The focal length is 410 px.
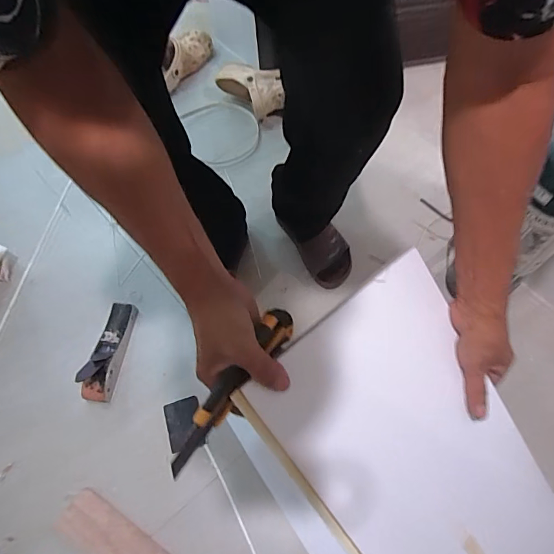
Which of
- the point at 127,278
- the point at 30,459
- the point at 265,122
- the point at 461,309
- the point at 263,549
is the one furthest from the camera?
the point at 265,122

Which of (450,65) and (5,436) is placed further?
(5,436)

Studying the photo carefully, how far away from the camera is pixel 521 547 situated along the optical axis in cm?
50.4

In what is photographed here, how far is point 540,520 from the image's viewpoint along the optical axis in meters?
0.50

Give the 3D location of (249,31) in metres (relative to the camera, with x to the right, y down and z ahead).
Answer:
(-0.067, -0.633, 1.127)

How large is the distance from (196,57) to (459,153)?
1.05 metres

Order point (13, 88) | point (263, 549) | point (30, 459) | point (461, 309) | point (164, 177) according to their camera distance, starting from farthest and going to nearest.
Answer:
point (30, 459) > point (263, 549) > point (461, 309) > point (164, 177) > point (13, 88)

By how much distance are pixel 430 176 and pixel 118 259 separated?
747 millimetres

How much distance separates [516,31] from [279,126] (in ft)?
3.02

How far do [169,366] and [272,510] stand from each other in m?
0.35

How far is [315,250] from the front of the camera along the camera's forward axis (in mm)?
905

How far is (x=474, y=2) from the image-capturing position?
0.26 meters

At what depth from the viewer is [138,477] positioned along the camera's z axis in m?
0.74

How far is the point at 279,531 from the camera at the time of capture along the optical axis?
712 mm

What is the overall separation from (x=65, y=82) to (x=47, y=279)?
0.75 metres

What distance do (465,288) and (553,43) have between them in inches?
8.84

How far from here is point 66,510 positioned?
2.353 ft

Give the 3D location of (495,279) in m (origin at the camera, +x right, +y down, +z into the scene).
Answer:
(0.219, 0.005, 0.398)

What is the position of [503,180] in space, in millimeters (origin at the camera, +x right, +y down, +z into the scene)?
(201, -83, 357)

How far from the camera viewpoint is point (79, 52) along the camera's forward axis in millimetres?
336

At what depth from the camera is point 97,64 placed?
0.35m

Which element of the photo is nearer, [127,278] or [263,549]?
[263,549]

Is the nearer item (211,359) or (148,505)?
(211,359)
